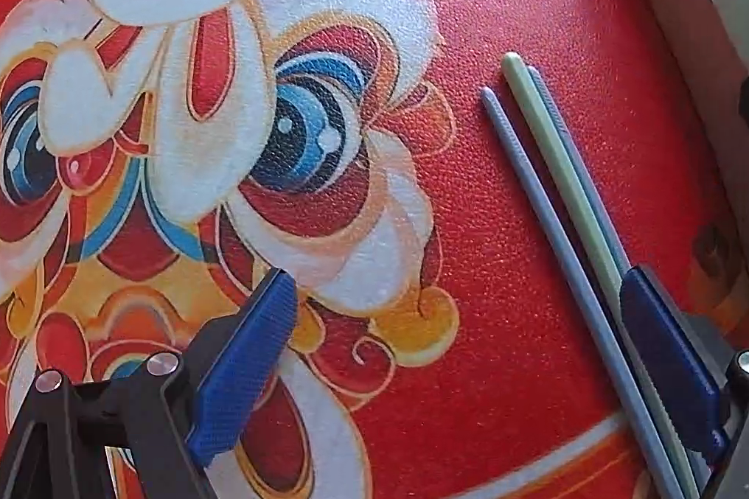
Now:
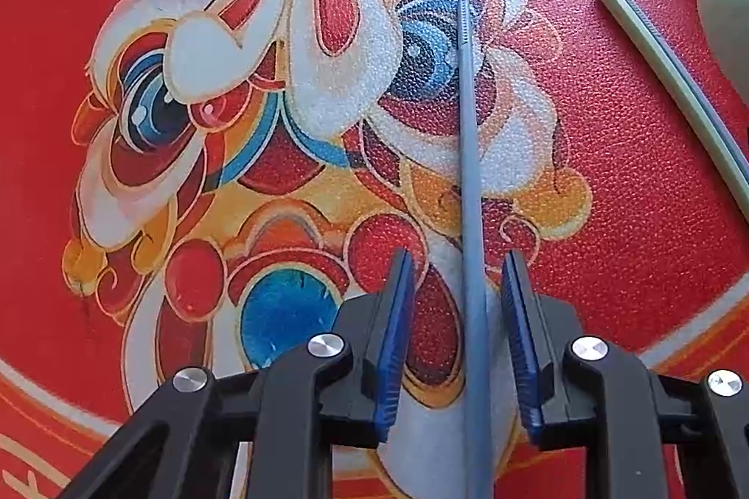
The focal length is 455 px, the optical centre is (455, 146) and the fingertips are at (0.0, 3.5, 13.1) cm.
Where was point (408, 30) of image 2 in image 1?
[283, 97]
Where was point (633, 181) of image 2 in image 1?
[509, 306]
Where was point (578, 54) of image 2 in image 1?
[471, 146]
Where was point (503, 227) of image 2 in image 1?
[357, 348]
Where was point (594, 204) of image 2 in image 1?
[460, 330]
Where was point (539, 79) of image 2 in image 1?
[420, 175]
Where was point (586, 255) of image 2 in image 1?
[444, 384]
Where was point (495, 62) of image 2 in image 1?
[373, 149]
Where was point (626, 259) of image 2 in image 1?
[488, 391]
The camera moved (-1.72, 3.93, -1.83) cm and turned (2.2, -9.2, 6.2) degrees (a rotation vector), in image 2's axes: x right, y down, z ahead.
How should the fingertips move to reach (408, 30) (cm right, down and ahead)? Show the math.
Match in image 1: (283, 97)
Lens distortion: small
Without the rotation = (283, 97) rotated by (-2.2, 9.2, -6.2) degrees = (359, 131)
Disparity in y = 131 - 30 = 101 px
Pixels from centre = 131 - 146 = -15 px
Depth = (focal length * move down - pixels from centre * move ahead) / disparity = (455 * 3.93 - (-15) * (-1.83)) / 101 = (1788.15 - 27.45) / 101 = 1760.7 / 101 = 17.4 cm
Right of the camera ≈ -1.8 cm
Down from the camera ≈ -4.6 cm
From the fingertips = (right, down, depth) - fingertips = (-1.8, -4.6, 17.4) - (0.0, 3.5, 13.1) = (-1.8, -8.1, 4.3) cm
Between the fingers? no
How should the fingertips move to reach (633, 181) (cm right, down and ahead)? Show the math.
Match in image 1: (509, 306)
Lens distortion: small
Without the rotation = (509, 306) rotated by (-2.2, 9.2, -6.2) degrees = (606, 321)
Disparity in y = 321 - 181 = 140 px
Pixels from centre = 321 - 146 = 175 px
Depth = (focal length * move down - pixels from centre * move ahead) / disparity = (455 * 3.93 - 175 * (-1.83)) / 140 = (1788.15 - (-320.25)) / 140 = 2108.4 / 140 = 15.1 cm
Right of the camera ≈ 6.3 cm
Down from the camera ≈ 1.2 cm
From the fingertips = (right, down, depth) - fingertips = (6.3, 1.2, 15.1) - (0.0, 3.5, 13.1) = (6.3, -2.3, 2.0) cm
Between the fingers? no
